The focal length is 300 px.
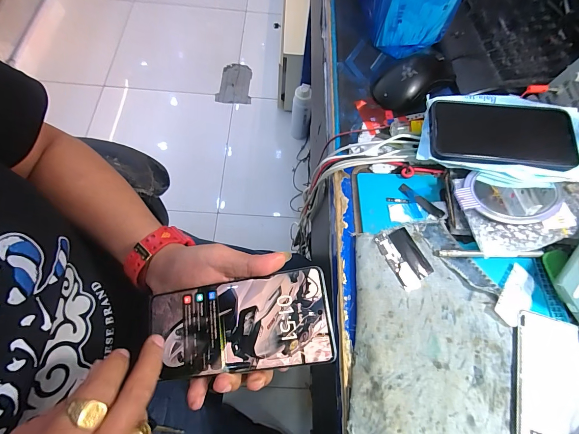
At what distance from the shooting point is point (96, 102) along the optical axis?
1.494 meters

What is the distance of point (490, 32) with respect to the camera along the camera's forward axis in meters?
0.461

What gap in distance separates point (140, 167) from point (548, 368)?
1.907ft

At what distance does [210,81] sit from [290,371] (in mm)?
1873

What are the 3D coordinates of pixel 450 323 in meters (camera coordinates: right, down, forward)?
(0.170, 0.113, 0.317)

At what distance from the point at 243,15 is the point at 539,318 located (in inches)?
78.66

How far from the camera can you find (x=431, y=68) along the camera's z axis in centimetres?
42.4

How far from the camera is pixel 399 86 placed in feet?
1.368

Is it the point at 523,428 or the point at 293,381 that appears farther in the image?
the point at 293,381

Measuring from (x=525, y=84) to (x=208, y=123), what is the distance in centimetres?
142.0

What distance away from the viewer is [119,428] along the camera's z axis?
19.1cm

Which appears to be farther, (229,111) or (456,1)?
(229,111)

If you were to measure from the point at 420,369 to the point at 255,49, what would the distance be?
1951 millimetres

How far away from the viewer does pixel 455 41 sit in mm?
464

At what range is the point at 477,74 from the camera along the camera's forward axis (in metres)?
0.437

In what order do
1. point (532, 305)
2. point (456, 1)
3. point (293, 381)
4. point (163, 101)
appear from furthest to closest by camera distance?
point (163, 101), point (293, 381), point (456, 1), point (532, 305)

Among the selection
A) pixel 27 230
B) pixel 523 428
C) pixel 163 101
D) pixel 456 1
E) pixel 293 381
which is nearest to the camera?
pixel 27 230

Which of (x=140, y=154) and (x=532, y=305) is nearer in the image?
(x=532, y=305)

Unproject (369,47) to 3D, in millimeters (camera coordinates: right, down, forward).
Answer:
(126, -265, 470)

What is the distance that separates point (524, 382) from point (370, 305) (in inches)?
6.42

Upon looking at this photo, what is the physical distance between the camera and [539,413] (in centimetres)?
28.4

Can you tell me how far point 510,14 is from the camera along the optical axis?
47.7 cm

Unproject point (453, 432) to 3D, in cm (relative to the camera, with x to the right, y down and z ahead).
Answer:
(15.2, 20.1, 27.8)
